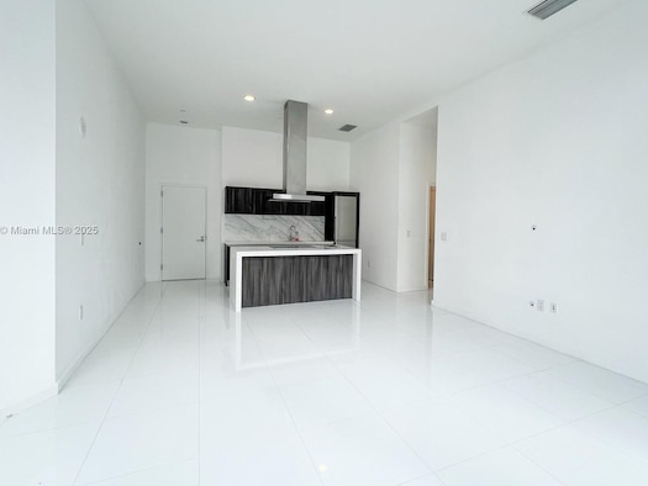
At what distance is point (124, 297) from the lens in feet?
14.7

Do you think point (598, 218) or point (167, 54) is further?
point (167, 54)

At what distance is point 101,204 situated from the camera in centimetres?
336

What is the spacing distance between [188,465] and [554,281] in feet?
11.1

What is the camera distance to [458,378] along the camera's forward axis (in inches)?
102

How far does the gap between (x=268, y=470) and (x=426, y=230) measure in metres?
4.96

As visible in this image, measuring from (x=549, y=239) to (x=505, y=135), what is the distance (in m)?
1.29

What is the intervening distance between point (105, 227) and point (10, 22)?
1.97 meters

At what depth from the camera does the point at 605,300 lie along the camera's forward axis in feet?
9.10

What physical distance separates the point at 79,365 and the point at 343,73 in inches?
157

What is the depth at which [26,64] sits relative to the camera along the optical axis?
2.07m

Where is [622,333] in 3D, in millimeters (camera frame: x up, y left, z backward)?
(-754, -2500, -2669)

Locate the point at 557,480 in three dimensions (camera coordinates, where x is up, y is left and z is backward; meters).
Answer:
(-1.12, -1.11, -1.56)

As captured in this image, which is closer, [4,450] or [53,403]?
[4,450]

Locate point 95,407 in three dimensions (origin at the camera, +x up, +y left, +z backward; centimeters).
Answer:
(-105, 145, -218)

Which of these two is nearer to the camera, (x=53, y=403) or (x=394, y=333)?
(x=53, y=403)

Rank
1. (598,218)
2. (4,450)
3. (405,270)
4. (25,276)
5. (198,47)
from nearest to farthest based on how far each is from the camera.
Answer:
(4,450) → (25,276) → (598,218) → (198,47) → (405,270)

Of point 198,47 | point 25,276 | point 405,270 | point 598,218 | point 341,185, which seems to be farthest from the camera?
point 341,185

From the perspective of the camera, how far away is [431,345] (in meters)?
3.26

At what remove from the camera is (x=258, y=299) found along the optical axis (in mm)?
4730

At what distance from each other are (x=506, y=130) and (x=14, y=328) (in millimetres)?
4635

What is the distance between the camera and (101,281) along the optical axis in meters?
3.43

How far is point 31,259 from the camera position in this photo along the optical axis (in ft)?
7.06
